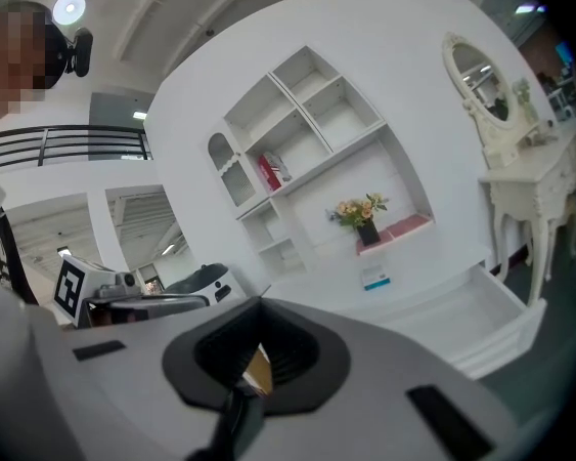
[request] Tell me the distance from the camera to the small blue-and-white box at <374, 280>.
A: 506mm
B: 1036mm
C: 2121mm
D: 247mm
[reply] A
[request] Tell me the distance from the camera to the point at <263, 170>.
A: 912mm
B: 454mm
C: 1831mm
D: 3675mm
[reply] A
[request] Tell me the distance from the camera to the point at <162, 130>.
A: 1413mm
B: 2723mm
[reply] A
